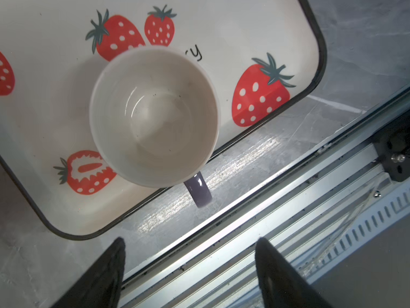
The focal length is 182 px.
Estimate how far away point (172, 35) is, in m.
0.201
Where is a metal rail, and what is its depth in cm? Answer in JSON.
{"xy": [247, 239], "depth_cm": 23.7}
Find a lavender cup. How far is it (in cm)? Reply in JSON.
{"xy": [154, 117], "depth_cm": 20.1}
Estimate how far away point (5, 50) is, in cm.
18.4
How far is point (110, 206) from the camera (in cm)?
20.7
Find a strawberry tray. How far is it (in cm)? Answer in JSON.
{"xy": [30, 126], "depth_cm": 19.2}
